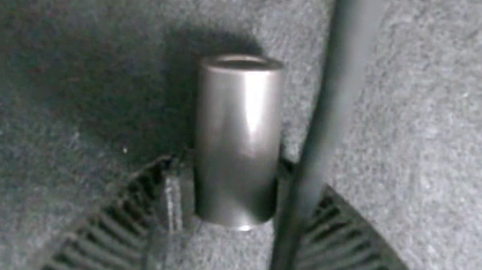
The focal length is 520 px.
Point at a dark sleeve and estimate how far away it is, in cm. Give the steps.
Location: (235, 141)
Opposite edges: (232, 228), (242, 55)
Apparent size = √((242 − 232)² + (228 − 55)²) = 173 px
Actual size ≈ 4.4 cm
Distance from the camera = focal length × actual size / apparent size = 520 × 4.4 / 173 = 13.2 cm
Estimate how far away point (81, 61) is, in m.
0.172
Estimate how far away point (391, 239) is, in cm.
18.3
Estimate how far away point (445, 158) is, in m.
0.177
